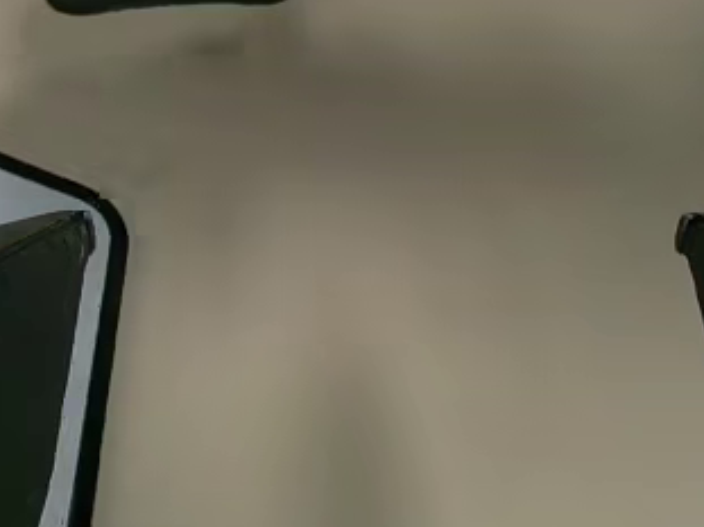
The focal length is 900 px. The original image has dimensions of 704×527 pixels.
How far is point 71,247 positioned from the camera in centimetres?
9.9

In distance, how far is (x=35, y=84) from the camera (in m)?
0.278

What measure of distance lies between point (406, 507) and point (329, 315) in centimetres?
5.1

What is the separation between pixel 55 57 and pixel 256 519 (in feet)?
0.556

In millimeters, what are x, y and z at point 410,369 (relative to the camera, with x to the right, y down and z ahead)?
(13, 24, 211)

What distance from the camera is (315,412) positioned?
0.207 metres

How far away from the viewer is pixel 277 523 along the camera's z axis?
7.65 inches

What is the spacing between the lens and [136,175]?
25.3cm

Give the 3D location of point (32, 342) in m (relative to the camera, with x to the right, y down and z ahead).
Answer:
(-0.030, 0.007, 0.083)

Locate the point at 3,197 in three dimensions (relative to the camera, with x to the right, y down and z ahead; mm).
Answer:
(-77, -15, 195)

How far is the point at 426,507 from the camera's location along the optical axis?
7.55 inches

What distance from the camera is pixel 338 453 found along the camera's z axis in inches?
7.91

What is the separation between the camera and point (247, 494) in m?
0.198

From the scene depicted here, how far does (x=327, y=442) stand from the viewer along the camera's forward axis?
0.203 m
